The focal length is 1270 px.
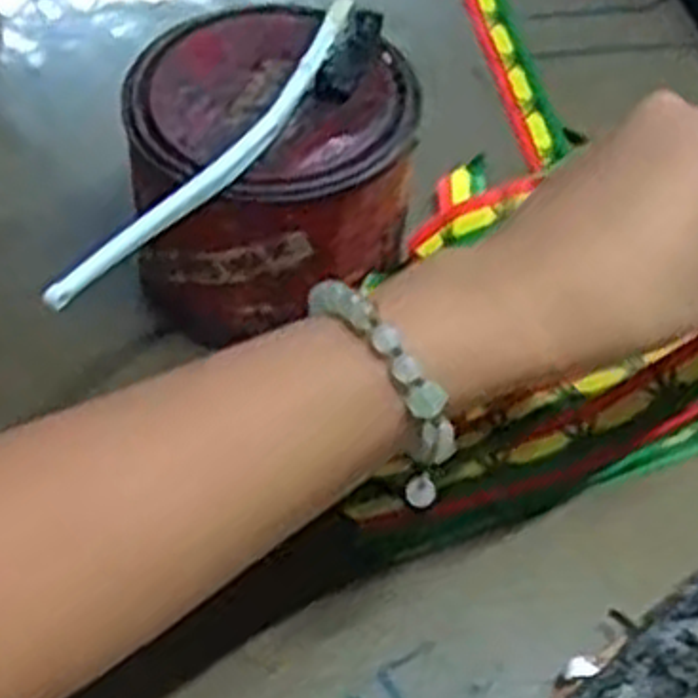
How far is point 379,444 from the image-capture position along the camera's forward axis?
1.128ft

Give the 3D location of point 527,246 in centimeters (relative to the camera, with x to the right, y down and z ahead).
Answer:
(5.0, -2.8, 36.6)

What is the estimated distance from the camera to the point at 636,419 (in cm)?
45.7

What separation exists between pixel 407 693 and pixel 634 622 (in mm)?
78

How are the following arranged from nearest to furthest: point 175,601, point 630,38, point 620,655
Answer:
point 175,601 → point 620,655 → point 630,38

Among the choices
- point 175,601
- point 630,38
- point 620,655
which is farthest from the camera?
point 630,38

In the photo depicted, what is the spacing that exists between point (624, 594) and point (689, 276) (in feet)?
0.391

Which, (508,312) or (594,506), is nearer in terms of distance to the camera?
(508,312)

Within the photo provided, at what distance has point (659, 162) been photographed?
14.59 inches

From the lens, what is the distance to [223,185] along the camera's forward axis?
1.395ft

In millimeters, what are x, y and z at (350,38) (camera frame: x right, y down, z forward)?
(0, -110, 466)

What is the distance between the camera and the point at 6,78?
588mm

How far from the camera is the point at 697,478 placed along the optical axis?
1.508 ft

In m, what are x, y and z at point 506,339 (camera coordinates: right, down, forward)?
(0.042, -0.002, 0.345)

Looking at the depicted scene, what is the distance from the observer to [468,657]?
0.416 meters

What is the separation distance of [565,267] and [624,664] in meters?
0.135

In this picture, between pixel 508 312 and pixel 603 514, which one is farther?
pixel 603 514

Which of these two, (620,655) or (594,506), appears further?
(594,506)

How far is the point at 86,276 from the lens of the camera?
0.390m

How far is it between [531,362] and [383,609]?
119mm

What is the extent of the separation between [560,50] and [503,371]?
31.7 cm

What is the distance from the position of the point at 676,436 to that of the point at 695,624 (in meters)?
0.079

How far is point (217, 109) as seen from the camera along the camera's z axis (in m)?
0.463
